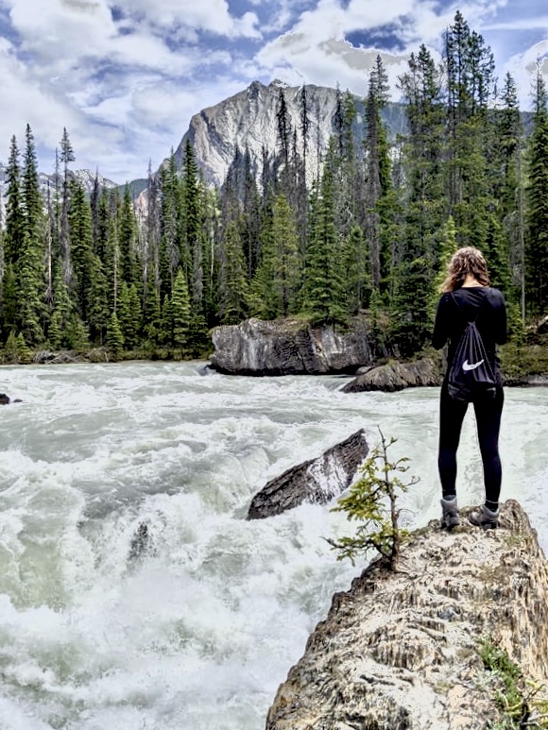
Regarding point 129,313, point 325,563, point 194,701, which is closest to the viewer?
point 194,701

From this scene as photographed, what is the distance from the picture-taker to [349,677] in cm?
311

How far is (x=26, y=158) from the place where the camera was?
2116 inches

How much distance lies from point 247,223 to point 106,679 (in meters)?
59.0

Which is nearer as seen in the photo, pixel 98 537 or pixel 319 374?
pixel 98 537

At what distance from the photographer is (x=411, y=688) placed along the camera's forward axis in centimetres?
292

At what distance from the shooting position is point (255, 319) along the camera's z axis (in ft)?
113

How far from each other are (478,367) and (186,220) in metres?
57.7

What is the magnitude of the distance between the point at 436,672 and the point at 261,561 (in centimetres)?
557

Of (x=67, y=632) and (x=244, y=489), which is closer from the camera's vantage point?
(x=67, y=632)

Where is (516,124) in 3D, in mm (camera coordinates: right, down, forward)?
(18916, -18854, 43430)

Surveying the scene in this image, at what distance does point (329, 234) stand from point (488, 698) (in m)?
33.2

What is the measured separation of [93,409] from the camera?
18.4m

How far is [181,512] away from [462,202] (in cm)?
3082

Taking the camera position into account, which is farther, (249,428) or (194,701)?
(249,428)

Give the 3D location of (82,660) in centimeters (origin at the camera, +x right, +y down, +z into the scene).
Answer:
(-220, 340, 636)

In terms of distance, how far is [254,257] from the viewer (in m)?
62.2

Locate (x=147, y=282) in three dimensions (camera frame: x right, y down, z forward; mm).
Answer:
(-13070, -8515, 56634)

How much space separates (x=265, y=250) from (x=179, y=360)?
1441 cm

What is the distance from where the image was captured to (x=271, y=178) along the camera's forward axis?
70059 millimetres

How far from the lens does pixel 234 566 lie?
8251 mm

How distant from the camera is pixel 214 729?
5.39 m

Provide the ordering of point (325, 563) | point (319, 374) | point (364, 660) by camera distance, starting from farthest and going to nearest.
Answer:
1. point (319, 374)
2. point (325, 563)
3. point (364, 660)
